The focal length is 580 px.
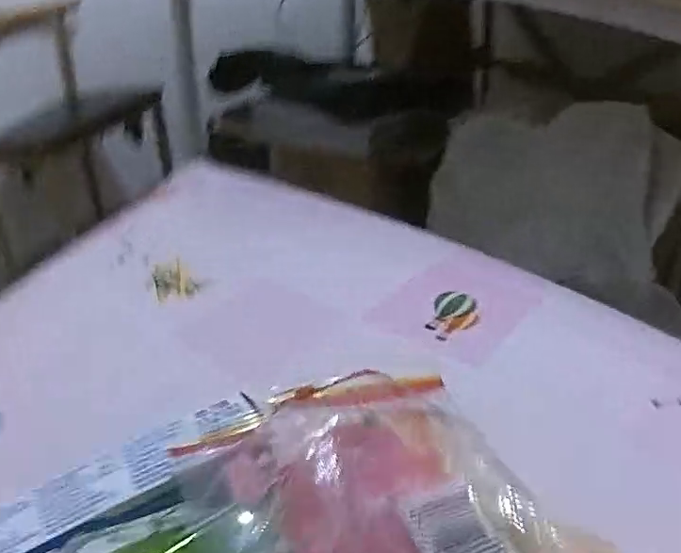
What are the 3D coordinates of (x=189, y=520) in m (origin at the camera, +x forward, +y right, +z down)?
(0.196, -0.058, 0.087)

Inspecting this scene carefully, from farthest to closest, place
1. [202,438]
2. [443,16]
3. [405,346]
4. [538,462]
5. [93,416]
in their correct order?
[443,16] → [405,346] → [93,416] → [538,462] → [202,438]

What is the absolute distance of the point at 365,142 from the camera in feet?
3.644

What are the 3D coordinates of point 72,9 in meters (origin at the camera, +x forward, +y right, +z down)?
(1.366, -0.743, -0.775)

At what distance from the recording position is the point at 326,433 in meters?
0.218

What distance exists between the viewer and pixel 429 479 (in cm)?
19.5

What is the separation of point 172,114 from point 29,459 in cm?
133.6

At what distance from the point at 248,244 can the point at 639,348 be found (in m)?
0.336

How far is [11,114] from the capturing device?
4.471 feet

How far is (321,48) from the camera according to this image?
160.6 cm

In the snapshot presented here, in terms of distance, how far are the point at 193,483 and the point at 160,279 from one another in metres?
0.291

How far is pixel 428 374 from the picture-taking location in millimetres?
356

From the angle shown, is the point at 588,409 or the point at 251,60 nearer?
the point at 588,409

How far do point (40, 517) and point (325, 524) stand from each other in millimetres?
137

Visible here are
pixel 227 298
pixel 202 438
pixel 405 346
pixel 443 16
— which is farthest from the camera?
pixel 443 16

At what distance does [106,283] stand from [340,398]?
319 millimetres

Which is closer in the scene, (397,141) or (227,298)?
(227,298)

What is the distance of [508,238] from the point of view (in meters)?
1.197

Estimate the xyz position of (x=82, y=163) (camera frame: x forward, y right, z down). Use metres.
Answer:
(1.520, -0.729, -0.351)

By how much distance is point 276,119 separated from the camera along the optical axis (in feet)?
3.948

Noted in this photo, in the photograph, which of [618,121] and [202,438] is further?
[618,121]

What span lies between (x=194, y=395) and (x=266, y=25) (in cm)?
144.4

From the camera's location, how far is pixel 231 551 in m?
0.183
